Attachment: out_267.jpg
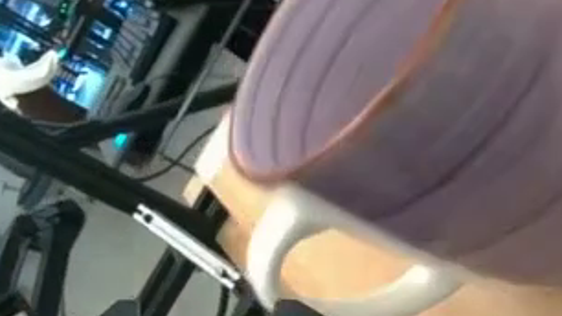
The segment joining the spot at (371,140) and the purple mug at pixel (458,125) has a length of 1.8 cm.
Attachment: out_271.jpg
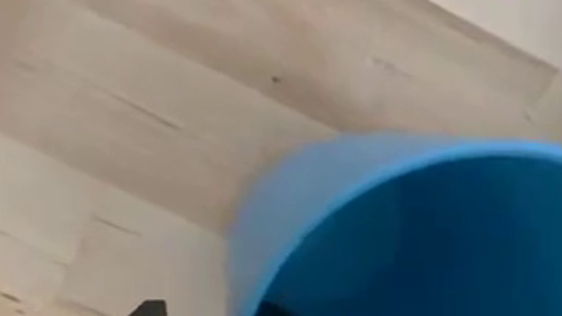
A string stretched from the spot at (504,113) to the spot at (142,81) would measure 11.2 cm.
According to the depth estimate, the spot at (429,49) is 19.6 cm from the camera.
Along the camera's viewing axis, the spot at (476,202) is 15.9 cm out.
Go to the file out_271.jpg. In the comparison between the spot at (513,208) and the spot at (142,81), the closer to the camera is the spot at (513,208).
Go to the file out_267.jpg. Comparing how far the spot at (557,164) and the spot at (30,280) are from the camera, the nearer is the spot at (557,164).
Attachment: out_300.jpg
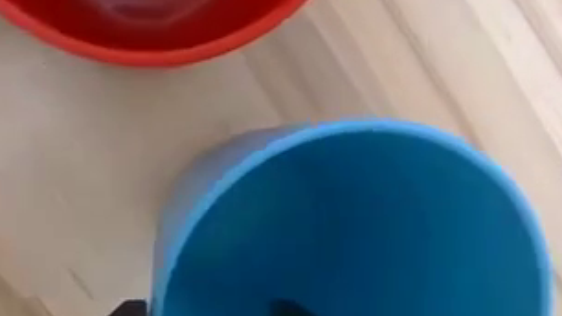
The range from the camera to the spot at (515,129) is 23.4 cm.
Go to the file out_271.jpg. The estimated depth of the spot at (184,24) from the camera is 18.2 cm.
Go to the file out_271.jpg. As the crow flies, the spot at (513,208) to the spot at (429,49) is 7.0 cm.
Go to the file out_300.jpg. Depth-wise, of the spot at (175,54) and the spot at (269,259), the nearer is the spot at (175,54).
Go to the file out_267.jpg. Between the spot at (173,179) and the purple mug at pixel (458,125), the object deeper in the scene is the spot at (173,179).
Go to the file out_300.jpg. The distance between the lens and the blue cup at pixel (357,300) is 17.3 cm.
